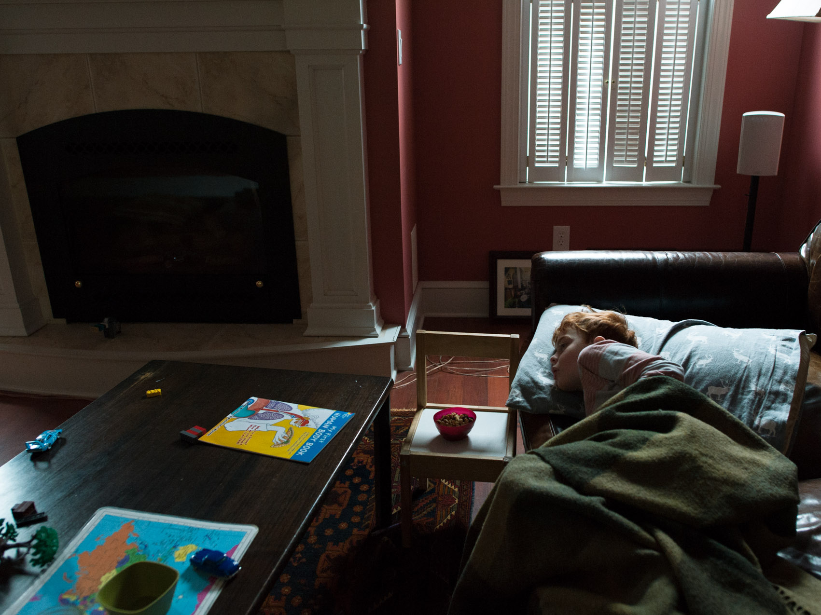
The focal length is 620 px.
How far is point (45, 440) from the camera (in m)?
1.276
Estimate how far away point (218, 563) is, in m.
0.944
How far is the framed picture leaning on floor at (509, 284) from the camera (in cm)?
321.1
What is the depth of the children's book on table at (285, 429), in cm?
135.5
